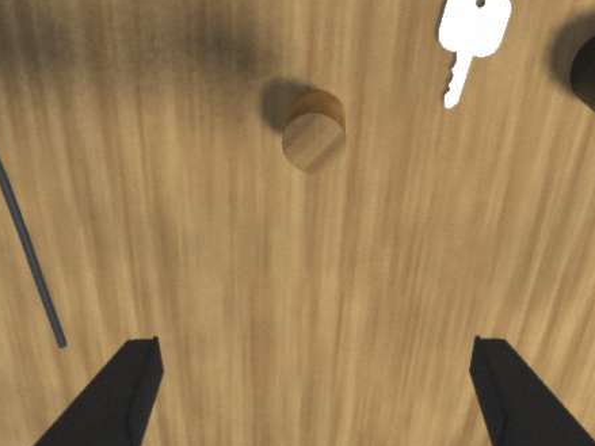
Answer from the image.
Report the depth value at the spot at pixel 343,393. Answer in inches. Approx. 12 in.
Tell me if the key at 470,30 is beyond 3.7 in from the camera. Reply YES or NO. YES.
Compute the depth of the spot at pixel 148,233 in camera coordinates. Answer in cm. Approx. 27 cm.
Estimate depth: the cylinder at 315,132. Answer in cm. Approx. 20 cm.
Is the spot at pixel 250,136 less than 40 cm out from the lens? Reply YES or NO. YES.
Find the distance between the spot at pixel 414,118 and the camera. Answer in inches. Approx. 9 in.
